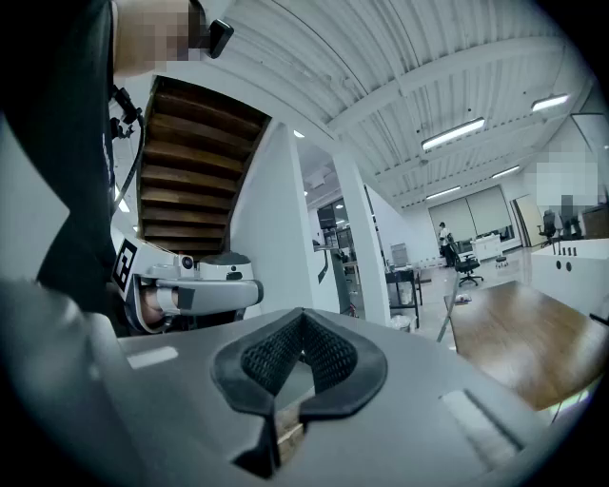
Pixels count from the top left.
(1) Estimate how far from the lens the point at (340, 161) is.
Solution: The camera is 6.0 ft from the point at (340, 161).
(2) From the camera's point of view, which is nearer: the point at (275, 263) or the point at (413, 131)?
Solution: It looks like the point at (275, 263) is nearer.
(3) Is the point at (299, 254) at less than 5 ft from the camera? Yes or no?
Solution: yes
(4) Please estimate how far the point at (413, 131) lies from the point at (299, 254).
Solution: Close to 8.7 ft.
